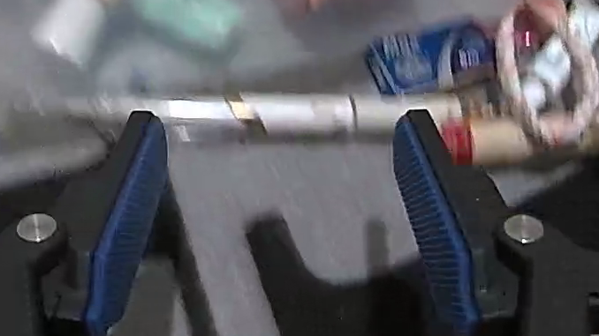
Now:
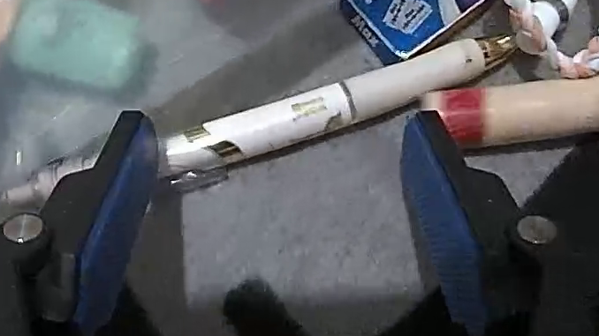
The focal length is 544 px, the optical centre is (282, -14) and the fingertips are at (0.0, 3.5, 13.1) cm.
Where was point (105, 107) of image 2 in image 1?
[190, 63]
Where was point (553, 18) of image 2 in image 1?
[539, 93]
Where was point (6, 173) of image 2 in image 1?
[101, 84]
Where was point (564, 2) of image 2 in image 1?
[550, 84]
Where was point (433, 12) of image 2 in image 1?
[432, 75]
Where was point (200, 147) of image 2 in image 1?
[235, 117]
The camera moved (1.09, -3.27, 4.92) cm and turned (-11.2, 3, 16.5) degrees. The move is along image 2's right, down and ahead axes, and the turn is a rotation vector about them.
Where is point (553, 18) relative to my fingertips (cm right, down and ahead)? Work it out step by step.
In image 1: (539, 93)
Lens distortion: noticeable, but triangulation still works here
With the camera's turn undone = (539, 93) rotated by (11.2, -3, -16.5) degrees = (508, -85)
Disparity in y = -85 - 18 = -103 px
Pixels from centre = -85 - (-14) = -71 px
Depth = (focal length * move down - pixels from centre * move ahead) / disparity = (544 * (-3.27) - (-71) * 4.92) / (-103) = (-1778.88 - (-349.32)) / (-103) = -1429.56 / (-103) = 13.9 cm
Right of the camera: about 7.6 cm
Down from the camera: about 0.9 cm
Offset = (right, down, depth) - fingertips = (7.6, 0.9, 13.9) - (0.0, 3.5, 13.1) = (7.6, -2.6, 0.8) cm
Between the fingers? no
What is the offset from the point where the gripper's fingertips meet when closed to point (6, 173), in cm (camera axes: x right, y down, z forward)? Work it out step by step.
In image 1: (101, 84)
Lens distortion: too large to triangulate
Estimated depth: about 12.1 cm
Right of the camera: about -7.1 cm
Down from the camera: about 4.8 cm
Offset = (right, down, depth) - fingertips = (-7.1, 4.8, 12.1) - (0.0, 3.5, 13.1) = (-7.1, 1.3, -1.0) cm
Between the fingers? no
